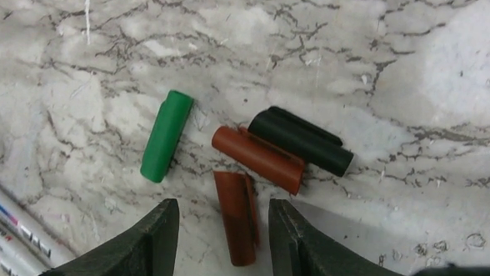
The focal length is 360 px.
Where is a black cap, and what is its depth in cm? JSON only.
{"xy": [300, 141], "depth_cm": 14.0}
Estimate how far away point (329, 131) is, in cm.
14.6
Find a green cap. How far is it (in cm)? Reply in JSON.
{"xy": [166, 136], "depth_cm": 16.1}
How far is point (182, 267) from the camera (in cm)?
17.7
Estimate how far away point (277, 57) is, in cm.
15.0
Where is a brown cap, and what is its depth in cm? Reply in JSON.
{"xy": [235, 226], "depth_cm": 15.7}
